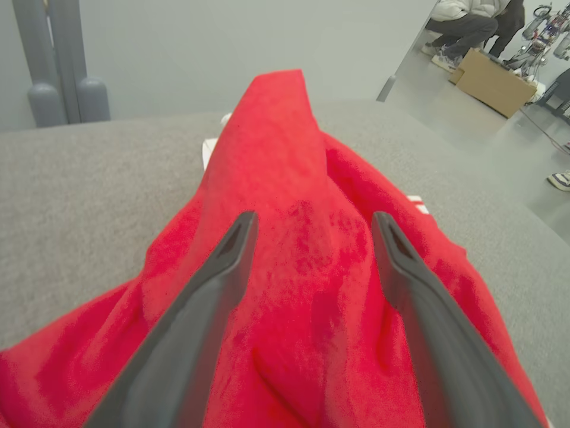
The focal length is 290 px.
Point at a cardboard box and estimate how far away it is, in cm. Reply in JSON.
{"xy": [482, 78], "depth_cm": 229.3}
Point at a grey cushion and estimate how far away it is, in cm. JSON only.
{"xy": [51, 201], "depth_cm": 16.8}
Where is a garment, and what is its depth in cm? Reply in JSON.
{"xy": [33, 384], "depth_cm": 10.1}
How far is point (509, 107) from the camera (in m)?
2.31
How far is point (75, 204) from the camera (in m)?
0.17
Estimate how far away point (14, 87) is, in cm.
38.3
